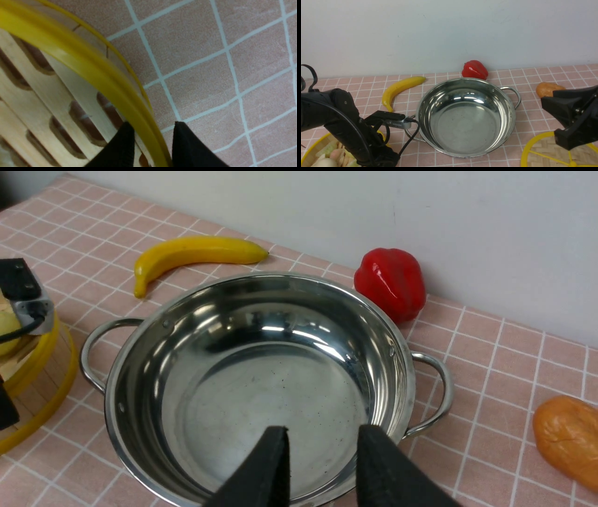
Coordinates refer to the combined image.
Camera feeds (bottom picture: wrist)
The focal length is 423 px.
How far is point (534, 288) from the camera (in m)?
0.51
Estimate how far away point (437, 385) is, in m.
0.47
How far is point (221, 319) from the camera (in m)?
0.49
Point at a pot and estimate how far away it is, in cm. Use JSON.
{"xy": [140, 372], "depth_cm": 41.8}
